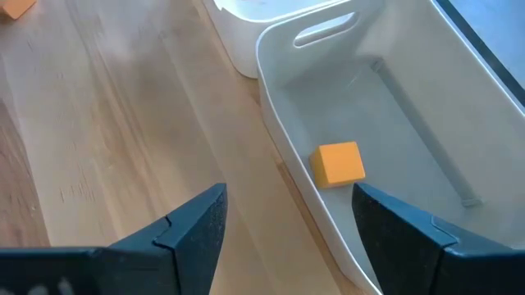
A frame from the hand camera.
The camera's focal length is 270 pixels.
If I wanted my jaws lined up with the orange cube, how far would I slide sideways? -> Right 1.7 inches
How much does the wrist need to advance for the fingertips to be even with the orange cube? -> 3.5 inches
